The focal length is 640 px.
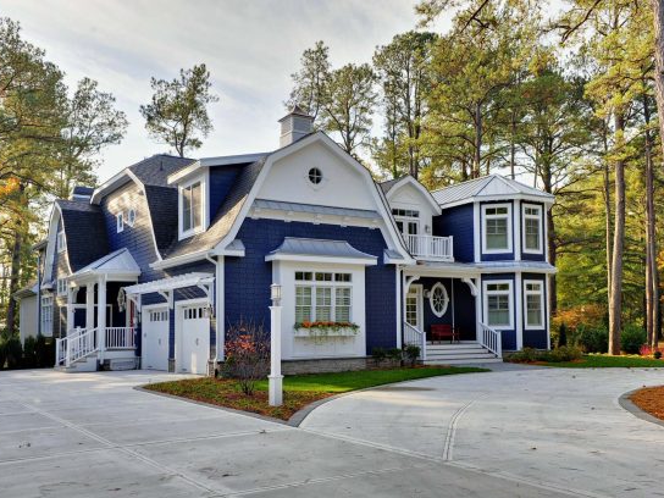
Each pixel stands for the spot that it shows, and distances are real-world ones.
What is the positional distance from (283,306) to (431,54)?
1880cm

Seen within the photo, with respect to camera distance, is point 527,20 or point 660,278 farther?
point 660,278

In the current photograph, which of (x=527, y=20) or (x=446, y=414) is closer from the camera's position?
(x=446, y=414)

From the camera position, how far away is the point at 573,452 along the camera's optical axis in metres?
7.13

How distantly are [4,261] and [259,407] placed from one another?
120ft

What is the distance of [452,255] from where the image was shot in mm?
23611

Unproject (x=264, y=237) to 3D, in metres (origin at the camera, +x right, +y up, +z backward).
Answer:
(-1.86, 0.32, -17.55)

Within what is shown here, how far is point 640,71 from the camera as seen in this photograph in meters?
17.7

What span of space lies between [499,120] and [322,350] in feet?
65.2

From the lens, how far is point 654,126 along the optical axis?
23915mm

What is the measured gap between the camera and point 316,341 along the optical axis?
17667 mm

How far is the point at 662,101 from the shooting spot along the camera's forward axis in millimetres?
12854

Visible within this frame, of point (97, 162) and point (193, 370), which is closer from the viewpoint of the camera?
point (193, 370)

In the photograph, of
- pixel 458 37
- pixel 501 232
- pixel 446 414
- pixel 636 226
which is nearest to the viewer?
pixel 446 414

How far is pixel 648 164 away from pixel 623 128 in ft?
6.61

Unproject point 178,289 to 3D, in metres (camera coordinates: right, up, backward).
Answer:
(-4.50, -1.20, -18.79)

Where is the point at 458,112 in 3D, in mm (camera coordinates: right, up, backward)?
(6325, 6819, -32379)

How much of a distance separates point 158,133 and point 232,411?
28972mm

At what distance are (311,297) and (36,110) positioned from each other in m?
22.4

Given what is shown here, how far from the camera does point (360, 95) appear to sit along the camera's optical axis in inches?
1348

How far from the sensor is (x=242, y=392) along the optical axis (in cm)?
1280

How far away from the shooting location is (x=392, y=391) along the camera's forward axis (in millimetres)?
13432

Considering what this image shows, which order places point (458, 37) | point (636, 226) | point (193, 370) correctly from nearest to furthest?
point (458, 37)
point (193, 370)
point (636, 226)
